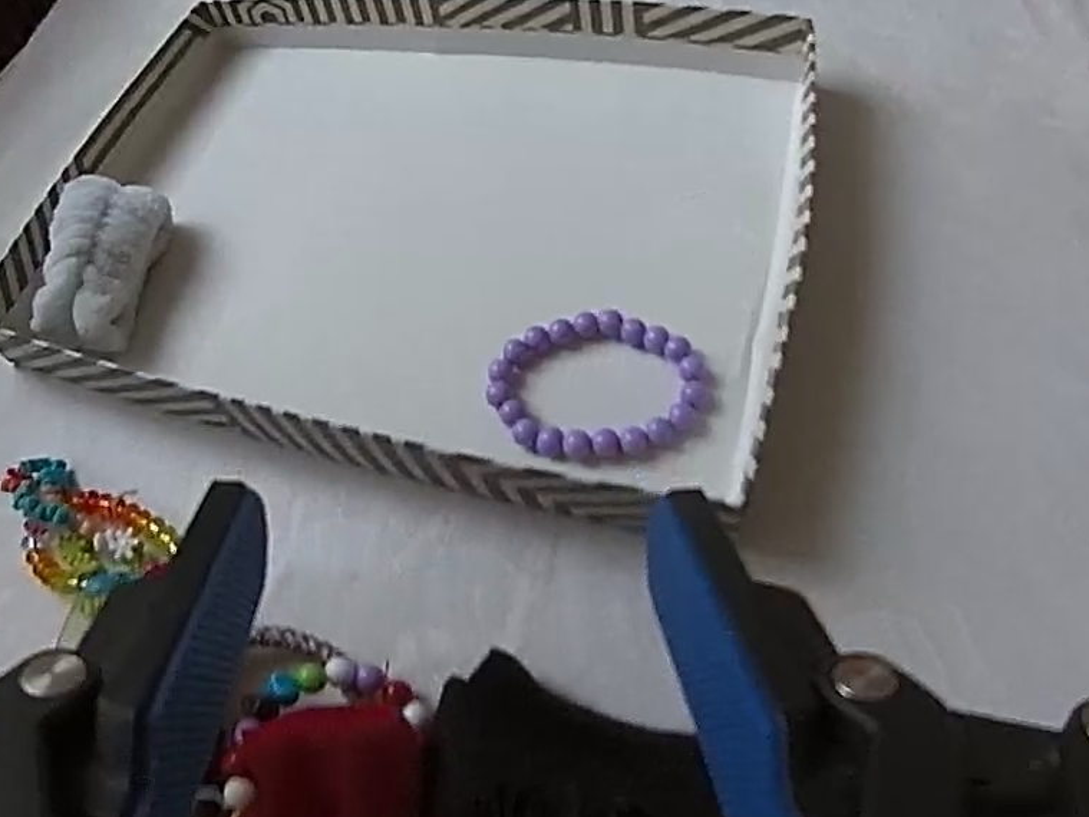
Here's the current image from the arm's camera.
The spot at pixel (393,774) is 3.3cm above the table.
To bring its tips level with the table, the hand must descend 14.4cm.
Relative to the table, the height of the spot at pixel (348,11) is 2.3cm.
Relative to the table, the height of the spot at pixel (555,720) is 2.6cm.
